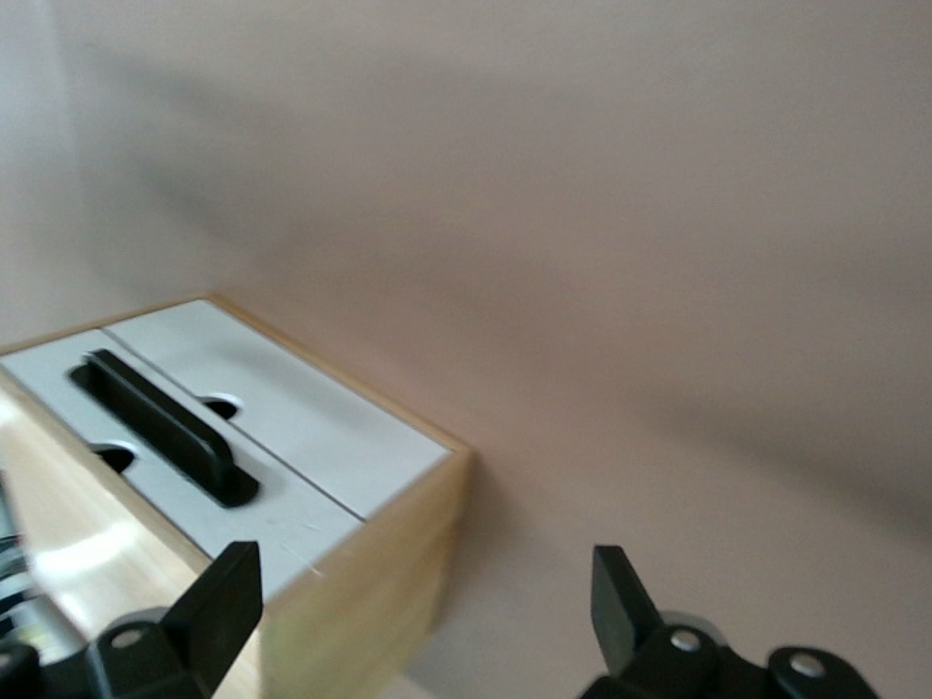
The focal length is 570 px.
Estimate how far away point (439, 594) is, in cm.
54.0
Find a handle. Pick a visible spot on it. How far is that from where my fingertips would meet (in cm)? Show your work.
Where the fingertips would meet: pixel (432, 556), depth ~ 16.4 cm
Handle: pixel (176, 433), depth ~ 37.8 cm
Forward = object depth - fingertip depth = 37.8 - 16.4 = 21.4 cm
Right of the fingertips ~ -18.6 cm
Down from the fingertips ~ -0.5 cm
Distance = sqrt(forward**2 + right**2 + down**2) = sqrt(21.4**2 + (-18.6)**2 + (-0.5)**2) = 28.4 cm
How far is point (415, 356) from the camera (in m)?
0.443
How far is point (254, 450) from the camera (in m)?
0.400
